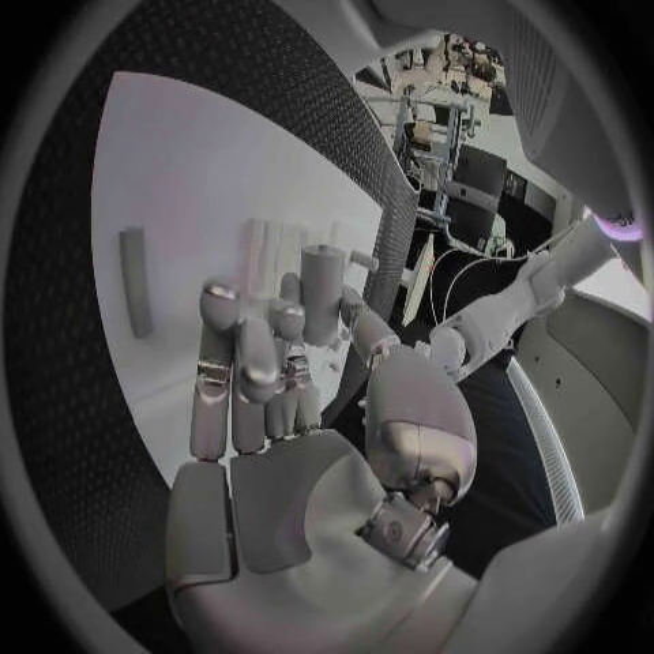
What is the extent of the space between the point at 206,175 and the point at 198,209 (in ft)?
0.062

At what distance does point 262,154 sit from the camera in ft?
0.372

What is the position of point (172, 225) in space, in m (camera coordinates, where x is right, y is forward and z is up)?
(-0.093, 0.084, 0.050)

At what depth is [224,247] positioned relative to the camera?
0.119 meters

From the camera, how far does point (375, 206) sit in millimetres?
294

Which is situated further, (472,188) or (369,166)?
(472,188)

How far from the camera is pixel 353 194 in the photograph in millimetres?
226

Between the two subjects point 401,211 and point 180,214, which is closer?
point 180,214

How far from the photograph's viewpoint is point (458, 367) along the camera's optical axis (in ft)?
0.970

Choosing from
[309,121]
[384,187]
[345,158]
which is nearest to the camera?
[309,121]

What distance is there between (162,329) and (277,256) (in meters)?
0.110

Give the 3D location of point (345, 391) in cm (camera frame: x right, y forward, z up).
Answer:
(7.1, 55.0, -16.5)

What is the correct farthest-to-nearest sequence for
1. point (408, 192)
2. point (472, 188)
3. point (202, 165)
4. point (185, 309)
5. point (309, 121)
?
point (472, 188) → point (408, 192) → point (309, 121) → point (185, 309) → point (202, 165)

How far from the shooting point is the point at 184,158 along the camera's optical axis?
74 mm

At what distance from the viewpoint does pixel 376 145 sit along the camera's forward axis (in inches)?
9.28

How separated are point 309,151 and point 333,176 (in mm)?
44

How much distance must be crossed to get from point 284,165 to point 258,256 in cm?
6.9

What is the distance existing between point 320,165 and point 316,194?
0.084 feet

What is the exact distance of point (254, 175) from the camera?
116mm

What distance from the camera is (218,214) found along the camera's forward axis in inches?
4.21

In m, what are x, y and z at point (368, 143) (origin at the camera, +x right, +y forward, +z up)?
(0.069, 0.217, 0.219)

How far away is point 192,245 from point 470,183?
1337 mm

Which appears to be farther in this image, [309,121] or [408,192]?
[408,192]
